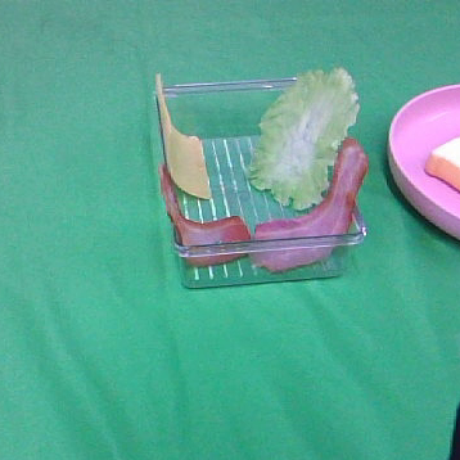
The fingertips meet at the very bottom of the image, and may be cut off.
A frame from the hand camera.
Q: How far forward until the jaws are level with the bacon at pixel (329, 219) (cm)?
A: 35.5 centimetres
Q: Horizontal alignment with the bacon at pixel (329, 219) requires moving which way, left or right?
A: right
